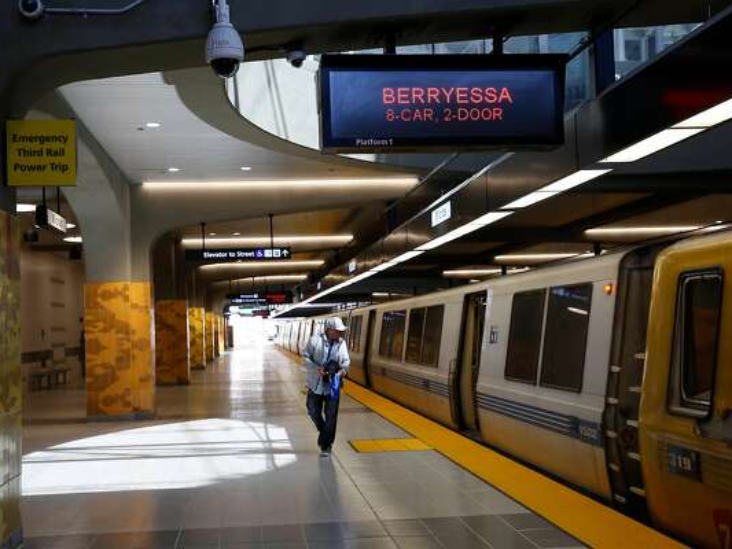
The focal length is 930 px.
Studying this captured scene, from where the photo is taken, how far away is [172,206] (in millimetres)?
16821

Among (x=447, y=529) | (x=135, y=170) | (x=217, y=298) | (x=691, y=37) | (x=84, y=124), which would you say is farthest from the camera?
(x=217, y=298)

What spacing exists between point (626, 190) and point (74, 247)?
49.6ft

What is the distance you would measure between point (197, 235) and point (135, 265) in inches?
353

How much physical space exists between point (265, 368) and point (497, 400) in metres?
23.9

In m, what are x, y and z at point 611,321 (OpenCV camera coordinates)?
(1.94, 0.37, 7.36)

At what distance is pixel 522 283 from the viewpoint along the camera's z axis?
10.1m

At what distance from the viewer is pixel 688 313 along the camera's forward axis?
602cm

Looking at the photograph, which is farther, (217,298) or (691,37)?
(217,298)

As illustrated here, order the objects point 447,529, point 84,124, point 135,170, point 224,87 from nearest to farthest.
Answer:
point 447,529 → point 224,87 → point 84,124 → point 135,170

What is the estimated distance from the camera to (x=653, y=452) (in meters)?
6.19

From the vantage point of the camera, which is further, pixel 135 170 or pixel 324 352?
pixel 135 170

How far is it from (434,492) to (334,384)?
2535 millimetres

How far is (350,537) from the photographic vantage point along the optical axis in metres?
6.45

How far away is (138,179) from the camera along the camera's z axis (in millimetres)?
16331

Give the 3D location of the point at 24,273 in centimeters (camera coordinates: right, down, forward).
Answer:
(-892, -2, 2411)

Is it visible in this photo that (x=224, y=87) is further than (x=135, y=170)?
No

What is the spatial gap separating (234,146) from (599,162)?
764cm

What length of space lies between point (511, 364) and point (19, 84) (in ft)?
19.5

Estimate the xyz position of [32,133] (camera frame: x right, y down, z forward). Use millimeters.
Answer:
(-2215, -934, 6136)

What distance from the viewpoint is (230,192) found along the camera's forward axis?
56.4 ft

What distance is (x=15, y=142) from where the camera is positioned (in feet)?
20.1

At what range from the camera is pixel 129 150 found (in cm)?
1369
